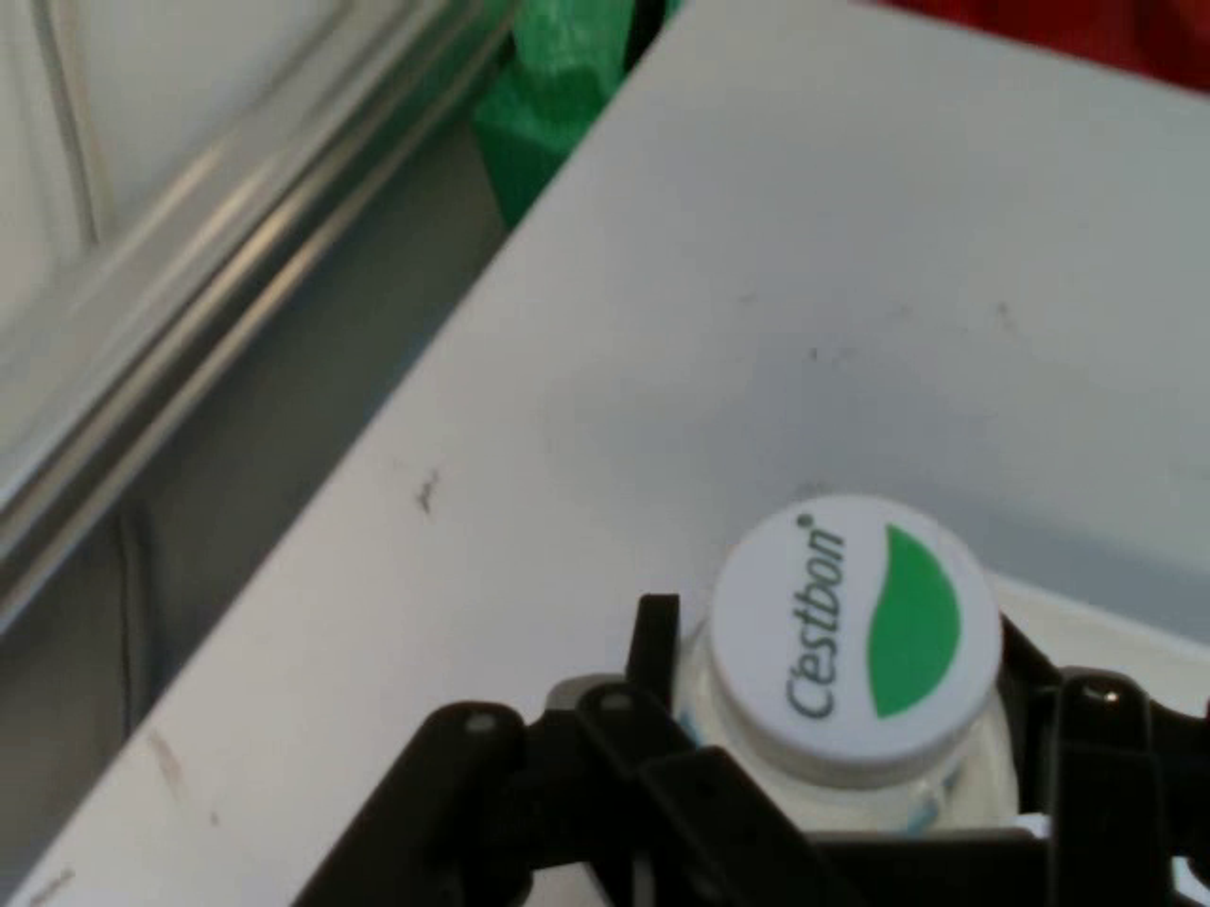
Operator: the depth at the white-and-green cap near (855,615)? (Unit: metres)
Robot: 0.146m
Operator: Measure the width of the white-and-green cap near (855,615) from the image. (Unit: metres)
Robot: 0.036m
